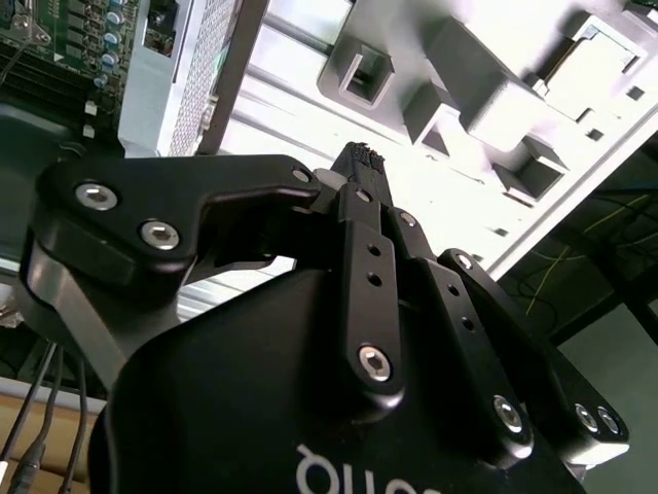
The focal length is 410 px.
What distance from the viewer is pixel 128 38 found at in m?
0.280

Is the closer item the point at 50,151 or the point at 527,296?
the point at 50,151

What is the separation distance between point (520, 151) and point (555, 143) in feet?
0.095

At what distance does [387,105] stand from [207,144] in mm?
149

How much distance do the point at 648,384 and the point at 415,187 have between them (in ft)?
5.272

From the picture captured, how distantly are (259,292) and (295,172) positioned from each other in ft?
0.160

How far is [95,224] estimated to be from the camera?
0.069 metres

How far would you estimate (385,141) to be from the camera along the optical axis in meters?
0.353

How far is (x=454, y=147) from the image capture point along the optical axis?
35.0 centimetres

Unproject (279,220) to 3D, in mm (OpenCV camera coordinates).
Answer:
(-13, -7, 114)

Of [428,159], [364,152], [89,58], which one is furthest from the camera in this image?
[428,159]

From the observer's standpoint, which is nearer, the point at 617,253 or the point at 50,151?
the point at 50,151

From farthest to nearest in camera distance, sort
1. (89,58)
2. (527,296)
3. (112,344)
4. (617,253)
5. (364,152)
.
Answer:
(527,296) > (617,253) > (89,58) > (364,152) > (112,344)

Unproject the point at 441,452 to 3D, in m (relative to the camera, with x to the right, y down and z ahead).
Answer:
(0.020, 0.036, 0.071)

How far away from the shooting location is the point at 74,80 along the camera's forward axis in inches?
11.70

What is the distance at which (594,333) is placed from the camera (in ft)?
5.507

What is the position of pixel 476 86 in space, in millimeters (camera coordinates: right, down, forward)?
(76, -80, 205)

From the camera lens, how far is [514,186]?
13.28 inches

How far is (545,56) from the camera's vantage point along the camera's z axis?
0.982 feet

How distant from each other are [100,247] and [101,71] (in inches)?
11.33

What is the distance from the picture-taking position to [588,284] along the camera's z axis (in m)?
1.606

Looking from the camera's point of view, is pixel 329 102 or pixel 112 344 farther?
pixel 329 102

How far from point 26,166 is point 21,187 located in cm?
2.3
